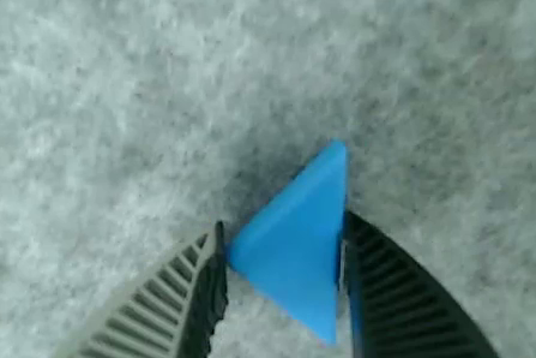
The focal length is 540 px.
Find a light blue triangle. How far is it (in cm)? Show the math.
Position in the image: (300, 238)
Edges: (235, 235), (340, 243)
Apparent size = √((340 - 235)² + (243 - 235)²) = 105 px
Real size ≈ 2.3 cm
Depth = focal length × real size / apparent size = 540 × 2.3 / 105 = 11.8 cm
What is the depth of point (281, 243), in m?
0.114
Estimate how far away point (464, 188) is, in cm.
11.7
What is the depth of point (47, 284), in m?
0.121
